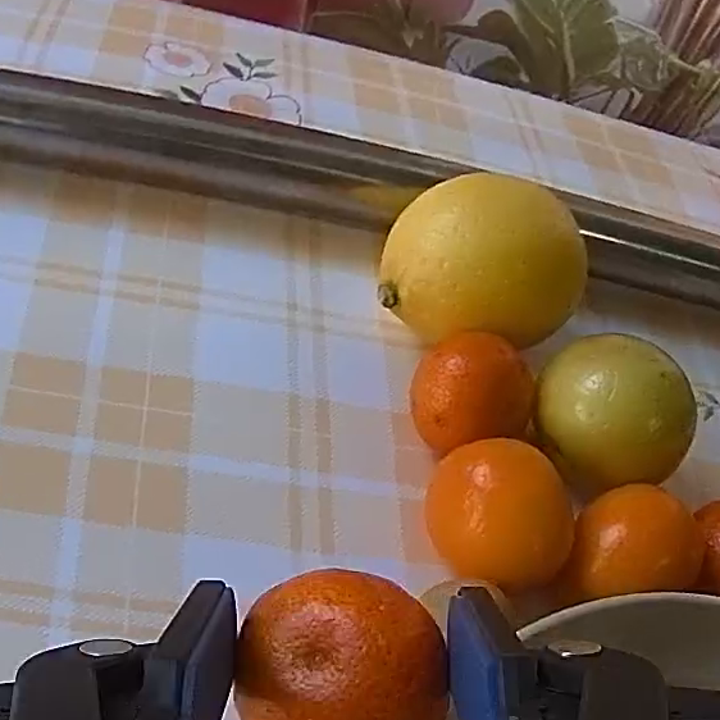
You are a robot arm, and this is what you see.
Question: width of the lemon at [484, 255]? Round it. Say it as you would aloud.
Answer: Six centimetres

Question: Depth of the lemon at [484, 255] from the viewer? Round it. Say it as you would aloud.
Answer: Twenty-six centimetres

